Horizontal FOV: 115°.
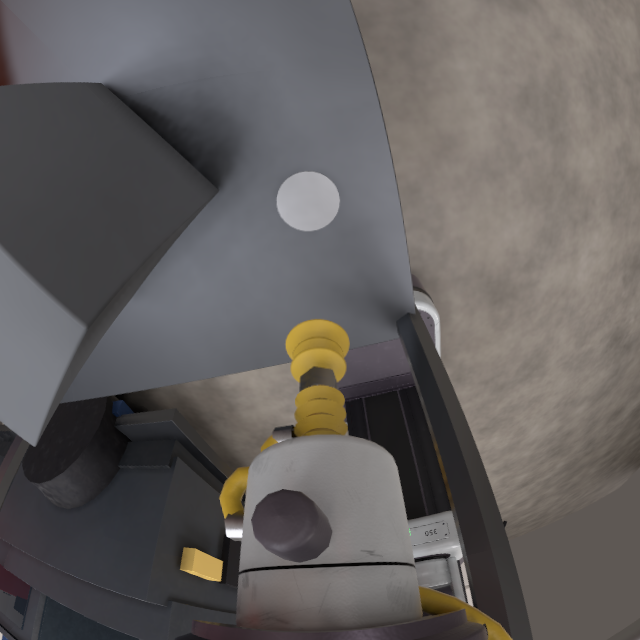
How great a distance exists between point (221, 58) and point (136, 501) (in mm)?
1420

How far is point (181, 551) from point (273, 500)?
1.373 m

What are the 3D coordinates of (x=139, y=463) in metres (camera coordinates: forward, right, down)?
(1.146, -0.788, 0.626)

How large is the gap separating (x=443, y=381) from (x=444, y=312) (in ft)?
3.590

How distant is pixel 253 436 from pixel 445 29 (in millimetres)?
2105

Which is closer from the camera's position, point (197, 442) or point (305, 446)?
point (305, 446)

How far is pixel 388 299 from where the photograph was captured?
1.177ft

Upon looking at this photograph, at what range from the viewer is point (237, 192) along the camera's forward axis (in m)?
0.283

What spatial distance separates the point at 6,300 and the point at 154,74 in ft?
0.809

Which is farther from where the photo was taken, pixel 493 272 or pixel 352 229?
pixel 493 272

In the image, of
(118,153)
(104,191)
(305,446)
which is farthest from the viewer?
(118,153)

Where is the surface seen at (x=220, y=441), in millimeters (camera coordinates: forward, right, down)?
(1812, -613, 749)

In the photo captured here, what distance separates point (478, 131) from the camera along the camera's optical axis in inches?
33.76

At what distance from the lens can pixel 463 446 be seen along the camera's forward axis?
22.0cm

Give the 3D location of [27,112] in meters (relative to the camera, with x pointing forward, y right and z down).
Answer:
(0.109, -0.184, -0.130)

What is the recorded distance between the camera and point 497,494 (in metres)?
2.683

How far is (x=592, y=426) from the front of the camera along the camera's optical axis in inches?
81.92

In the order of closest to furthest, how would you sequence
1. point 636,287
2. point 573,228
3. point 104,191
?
point 104,191, point 573,228, point 636,287

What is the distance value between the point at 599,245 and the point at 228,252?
164.4cm

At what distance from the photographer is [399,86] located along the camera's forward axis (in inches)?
30.95

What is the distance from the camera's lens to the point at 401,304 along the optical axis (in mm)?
363

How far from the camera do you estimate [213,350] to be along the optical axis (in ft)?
1.301
